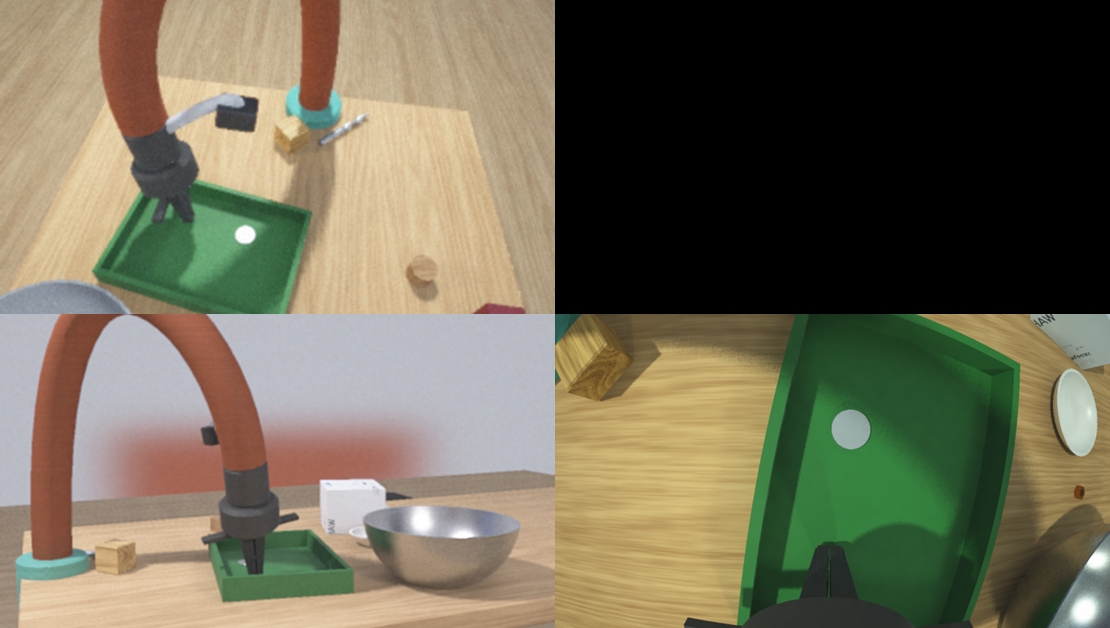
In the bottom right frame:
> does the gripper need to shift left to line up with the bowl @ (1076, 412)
no
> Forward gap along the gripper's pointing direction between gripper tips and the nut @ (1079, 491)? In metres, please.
0.048 m
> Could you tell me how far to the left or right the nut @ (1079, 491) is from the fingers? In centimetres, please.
24.7 cm right
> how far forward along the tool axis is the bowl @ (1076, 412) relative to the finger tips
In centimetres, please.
7.0 cm
